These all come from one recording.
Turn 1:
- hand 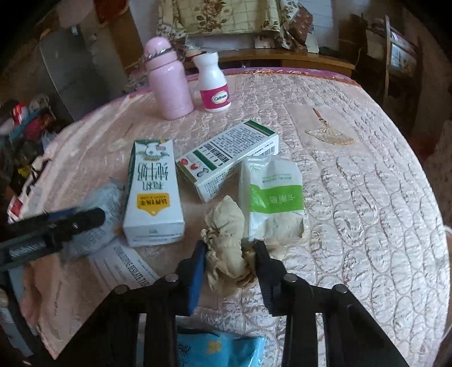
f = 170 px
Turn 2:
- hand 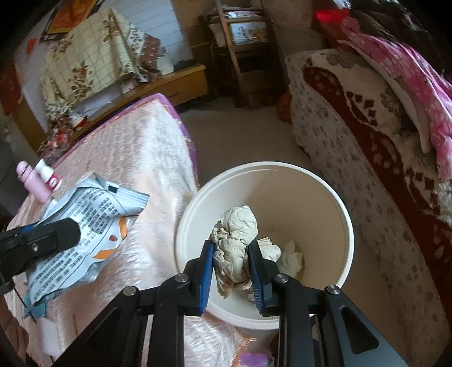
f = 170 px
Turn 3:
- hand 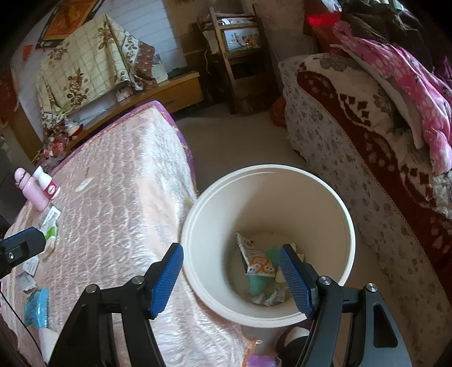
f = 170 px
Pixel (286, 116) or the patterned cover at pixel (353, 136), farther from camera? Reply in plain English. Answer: From the camera's viewpoint, the farther of pixel (286, 116) and the patterned cover at pixel (353, 136) is pixel (286, 116).
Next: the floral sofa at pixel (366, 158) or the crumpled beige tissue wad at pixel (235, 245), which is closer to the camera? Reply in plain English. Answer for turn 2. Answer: Between the floral sofa at pixel (366, 158) and the crumpled beige tissue wad at pixel (235, 245), the one that comes first in depth is the crumpled beige tissue wad.
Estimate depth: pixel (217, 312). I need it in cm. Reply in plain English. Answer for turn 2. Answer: The distance from the camera to pixel (217, 312) comes out to 18.3cm.
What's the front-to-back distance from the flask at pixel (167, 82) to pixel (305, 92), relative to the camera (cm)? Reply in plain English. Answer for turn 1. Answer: How much farther pixel (305, 92) is than the flask at pixel (167, 82) from the camera: 6.0cm.
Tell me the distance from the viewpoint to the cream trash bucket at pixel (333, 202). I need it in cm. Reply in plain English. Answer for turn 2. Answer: From the lens, the cream trash bucket at pixel (333, 202) is about 23.9cm away.
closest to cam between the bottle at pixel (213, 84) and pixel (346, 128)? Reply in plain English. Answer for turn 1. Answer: Between the bottle at pixel (213, 84) and pixel (346, 128), the one that comes first in depth is pixel (346, 128).
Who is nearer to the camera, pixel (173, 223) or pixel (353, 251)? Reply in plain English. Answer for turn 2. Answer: Weighing pixel (173, 223) against pixel (353, 251) for camera distance, the nearer is pixel (353, 251).
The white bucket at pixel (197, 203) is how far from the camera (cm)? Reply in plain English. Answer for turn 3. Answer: Along the camera's viewing axis, the white bucket at pixel (197, 203) is 28.9cm out.
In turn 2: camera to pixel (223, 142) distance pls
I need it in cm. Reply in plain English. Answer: Pixel (223, 142) appears at a camera distance of 99.0cm.
